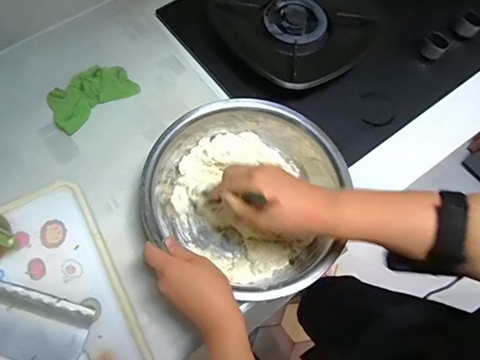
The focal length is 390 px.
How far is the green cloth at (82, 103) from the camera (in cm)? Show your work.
Edge pixels: (53, 118), (126, 72)
Physical size ~ 14.3 cm
Size in the image = sqrt((126 - 53)**2 + (118 - 72)**2) = 86 px
Depth = focal length * physical size / size in the image = 390 * 14.3 / 86 = 64.8 cm
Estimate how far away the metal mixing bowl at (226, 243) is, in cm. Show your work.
Edge pixels: (139, 187), (352, 187)
Physical size ~ 29.8 cm
Size in the image = 352 - 139 = 213 px
Depth = focal length * physical size / size in the image = 390 * 29.8 / 213 = 54.6 cm
